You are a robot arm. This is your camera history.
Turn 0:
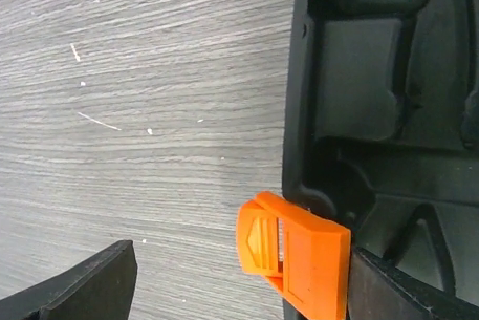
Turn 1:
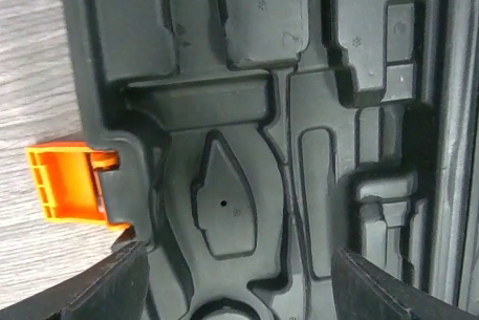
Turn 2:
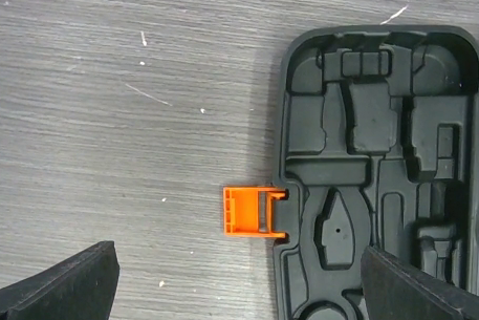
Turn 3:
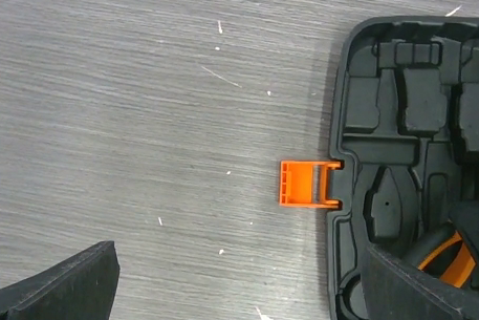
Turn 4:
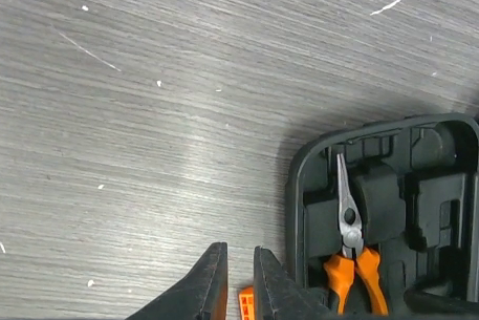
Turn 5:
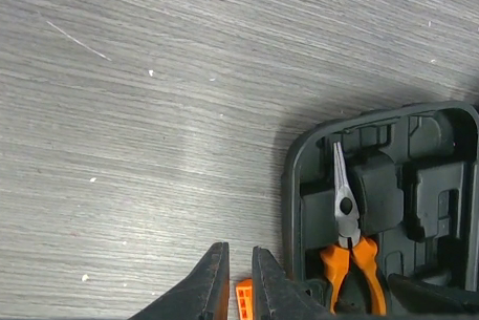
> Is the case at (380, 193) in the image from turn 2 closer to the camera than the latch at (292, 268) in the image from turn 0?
no
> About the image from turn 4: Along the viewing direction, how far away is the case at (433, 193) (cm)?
29.2 centimeters
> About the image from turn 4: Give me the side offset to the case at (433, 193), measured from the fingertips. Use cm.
right 13.6 centimeters
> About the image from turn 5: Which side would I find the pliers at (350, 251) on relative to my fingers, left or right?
right
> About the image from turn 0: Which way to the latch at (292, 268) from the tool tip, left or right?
right
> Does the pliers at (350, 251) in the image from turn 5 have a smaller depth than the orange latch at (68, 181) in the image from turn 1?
no
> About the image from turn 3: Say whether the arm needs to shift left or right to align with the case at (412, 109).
right
